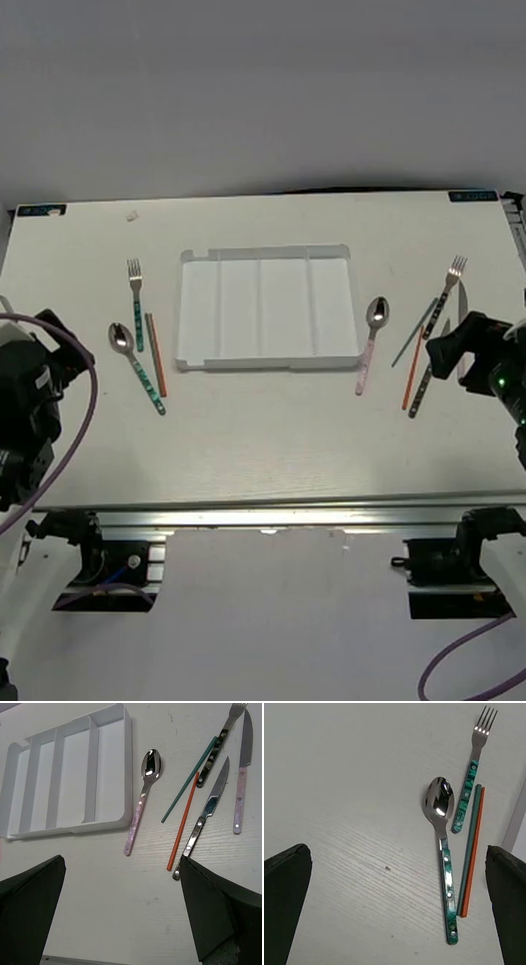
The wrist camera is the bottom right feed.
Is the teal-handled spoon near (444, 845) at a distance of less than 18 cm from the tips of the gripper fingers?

No.

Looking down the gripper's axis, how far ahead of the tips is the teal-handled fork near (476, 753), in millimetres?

300 mm.

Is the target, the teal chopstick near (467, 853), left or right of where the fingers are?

Right.

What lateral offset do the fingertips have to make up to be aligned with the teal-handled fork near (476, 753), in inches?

4.2 in right.

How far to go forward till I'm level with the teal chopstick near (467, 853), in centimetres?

15.0 cm.

